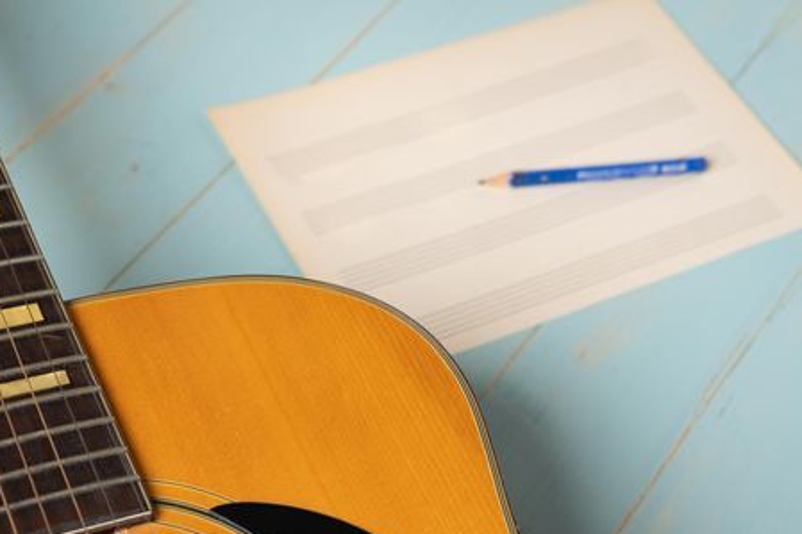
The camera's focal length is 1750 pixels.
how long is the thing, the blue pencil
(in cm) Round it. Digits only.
14

